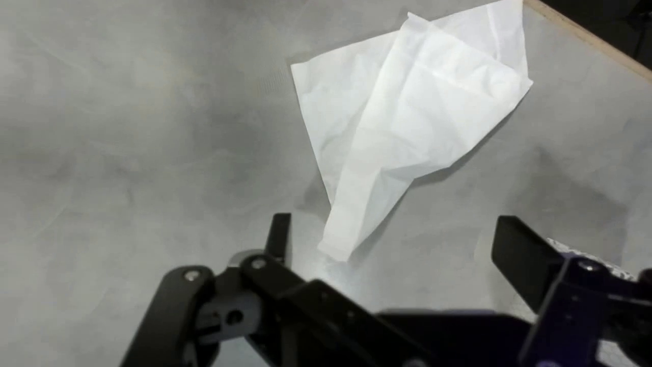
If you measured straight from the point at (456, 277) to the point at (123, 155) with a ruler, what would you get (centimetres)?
29.9 centimetres

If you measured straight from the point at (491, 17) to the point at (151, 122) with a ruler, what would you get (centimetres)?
27.8 centimetres

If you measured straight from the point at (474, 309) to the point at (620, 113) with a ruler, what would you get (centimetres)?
23.4 centimetres

